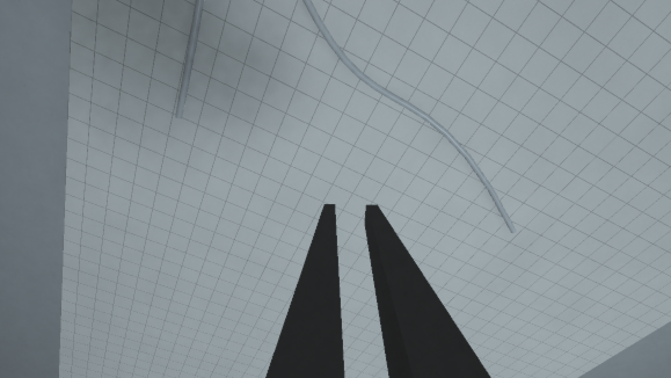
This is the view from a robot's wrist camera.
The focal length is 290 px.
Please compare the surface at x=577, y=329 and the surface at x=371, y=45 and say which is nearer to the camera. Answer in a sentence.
Of the surface at x=577, y=329 and the surface at x=371, y=45, the one in front from the camera's view is the surface at x=371, y=45.
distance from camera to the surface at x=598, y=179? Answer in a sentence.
The range from the camera to the surface at x=598, y=179 is 227 mm.
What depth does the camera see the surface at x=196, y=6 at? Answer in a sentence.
The surface at x=196, y=6 appears at a camera distance of 173 mm.
